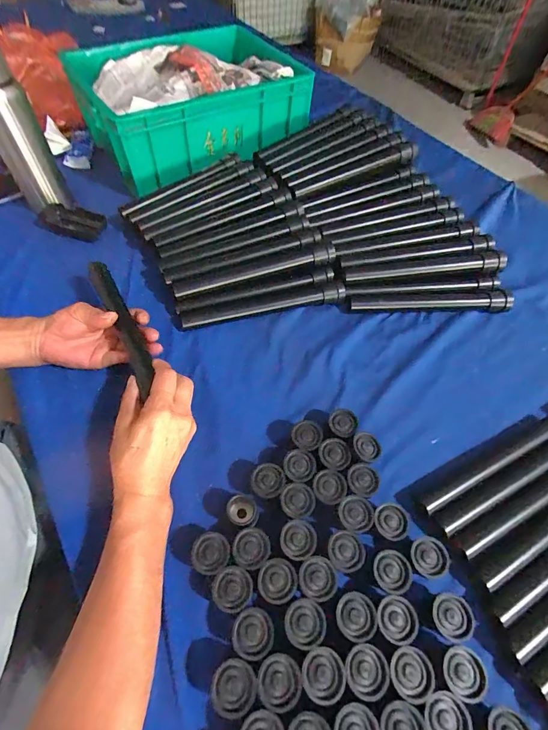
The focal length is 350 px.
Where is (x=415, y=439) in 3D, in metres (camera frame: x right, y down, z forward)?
(0.174, 0.091, 0.427)

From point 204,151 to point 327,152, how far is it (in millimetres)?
224

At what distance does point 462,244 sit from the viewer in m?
0.545

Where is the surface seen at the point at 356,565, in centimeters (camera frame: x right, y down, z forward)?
(7.8, 19.0, 32.8)

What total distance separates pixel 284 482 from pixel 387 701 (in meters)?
0.187

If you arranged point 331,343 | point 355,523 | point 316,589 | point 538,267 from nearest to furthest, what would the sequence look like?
point 316,589 → point 355,523 → point 331,343 → point 538,267

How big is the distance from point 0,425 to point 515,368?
69.9 centimetres

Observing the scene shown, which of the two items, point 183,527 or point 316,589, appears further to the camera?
point 183,527

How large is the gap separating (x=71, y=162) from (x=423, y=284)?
696 mm

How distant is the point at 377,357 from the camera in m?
0.494

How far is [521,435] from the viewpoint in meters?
0.424

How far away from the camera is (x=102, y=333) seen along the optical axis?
44.7 centimetres

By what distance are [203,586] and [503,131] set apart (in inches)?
106.17

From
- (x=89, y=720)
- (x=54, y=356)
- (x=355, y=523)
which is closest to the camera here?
(x=89, y=720)

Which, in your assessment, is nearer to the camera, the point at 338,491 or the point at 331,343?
the point at 338,491

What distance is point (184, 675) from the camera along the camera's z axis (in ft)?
0.984

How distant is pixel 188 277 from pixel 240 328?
0.105 metres

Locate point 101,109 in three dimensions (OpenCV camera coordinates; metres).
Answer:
(-0.271, -0.402, 0.546)

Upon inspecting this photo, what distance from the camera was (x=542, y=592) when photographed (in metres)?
0.327

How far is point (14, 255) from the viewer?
1.979ft

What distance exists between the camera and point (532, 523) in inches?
14.24

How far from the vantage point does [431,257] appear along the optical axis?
53.7 centimetres

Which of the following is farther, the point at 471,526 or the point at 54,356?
the point at 54,356
